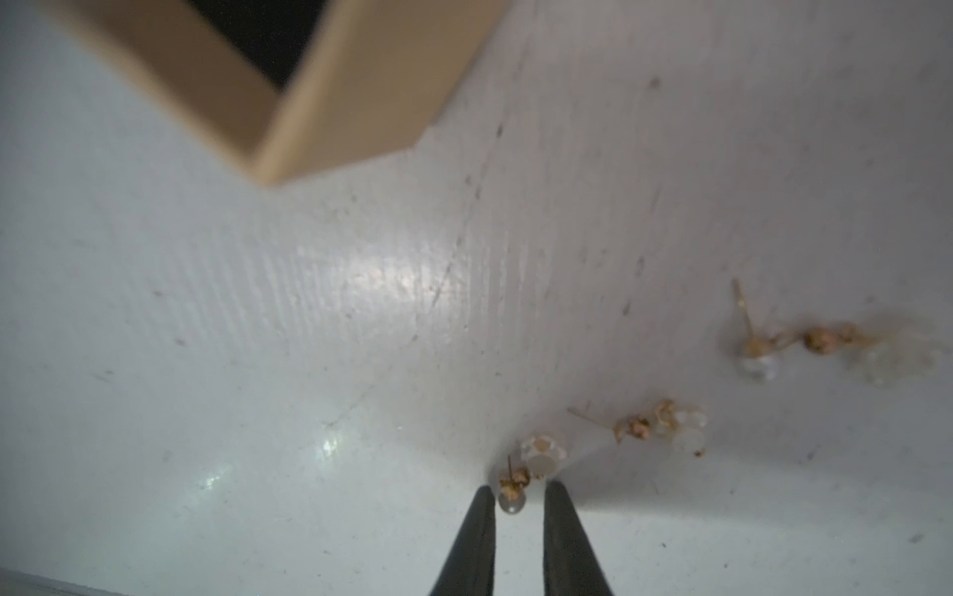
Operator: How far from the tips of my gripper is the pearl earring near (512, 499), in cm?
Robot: 0.3 centimeters.
